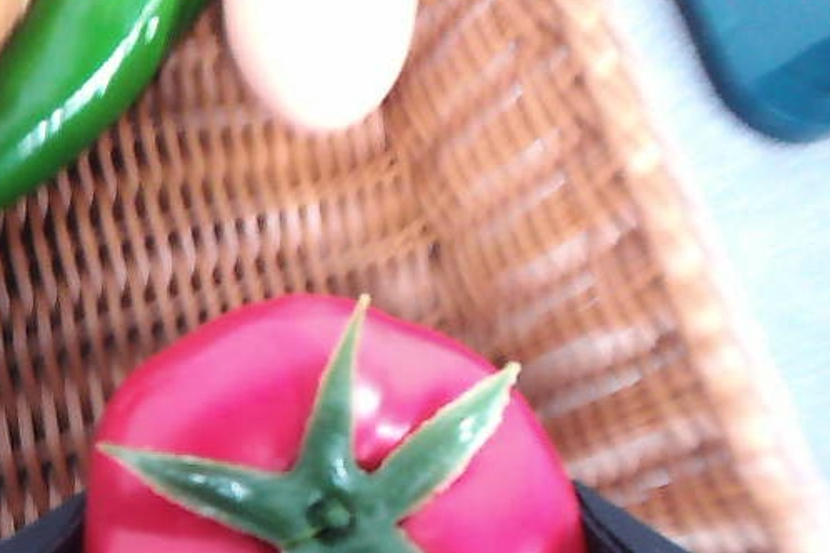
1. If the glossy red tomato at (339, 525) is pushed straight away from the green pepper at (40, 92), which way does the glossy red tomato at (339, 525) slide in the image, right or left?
right
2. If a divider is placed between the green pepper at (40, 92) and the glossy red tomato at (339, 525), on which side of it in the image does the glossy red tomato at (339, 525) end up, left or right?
right
